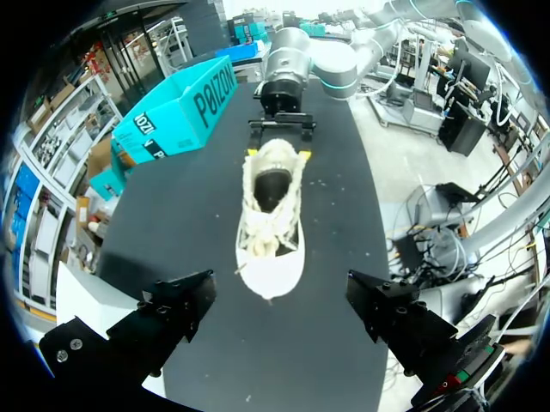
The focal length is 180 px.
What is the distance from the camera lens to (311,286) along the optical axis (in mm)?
245

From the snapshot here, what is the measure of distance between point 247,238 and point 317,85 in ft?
2.032

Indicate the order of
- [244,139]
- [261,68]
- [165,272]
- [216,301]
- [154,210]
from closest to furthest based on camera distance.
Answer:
1. [216,301]
2. [165,272]
3. [154,210]
4. [244,139]
5. [261,68]

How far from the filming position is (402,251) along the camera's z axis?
82.3 centimetres

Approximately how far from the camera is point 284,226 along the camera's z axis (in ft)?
0.702

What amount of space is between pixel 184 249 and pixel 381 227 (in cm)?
35.0

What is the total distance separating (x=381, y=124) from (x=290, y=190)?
1837mm

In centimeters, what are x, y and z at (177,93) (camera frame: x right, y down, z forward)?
(-44.7, -51.0, 57.4)

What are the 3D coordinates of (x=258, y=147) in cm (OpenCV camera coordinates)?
(-4.3, -12.5, 33.8)

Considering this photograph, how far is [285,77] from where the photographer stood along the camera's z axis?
0.291m

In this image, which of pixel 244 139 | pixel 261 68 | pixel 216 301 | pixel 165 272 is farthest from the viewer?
pixel 261 68

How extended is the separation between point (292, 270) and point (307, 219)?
10.1 cm

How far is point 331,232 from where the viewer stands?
280 mm

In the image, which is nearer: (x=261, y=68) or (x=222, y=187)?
(x=222, y=187)

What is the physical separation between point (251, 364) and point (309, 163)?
37.2 cm

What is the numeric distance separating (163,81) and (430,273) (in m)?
1.583

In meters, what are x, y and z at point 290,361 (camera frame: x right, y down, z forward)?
(0.014, 0.214, 0.192)

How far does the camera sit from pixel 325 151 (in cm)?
36.5

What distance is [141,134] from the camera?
0.349 m

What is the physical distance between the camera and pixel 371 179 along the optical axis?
1.048 feet

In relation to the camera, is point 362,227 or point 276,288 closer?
point 276,288

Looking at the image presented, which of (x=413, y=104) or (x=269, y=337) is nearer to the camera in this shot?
(x=269, y=337)

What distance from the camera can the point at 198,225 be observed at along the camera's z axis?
1.033 ft
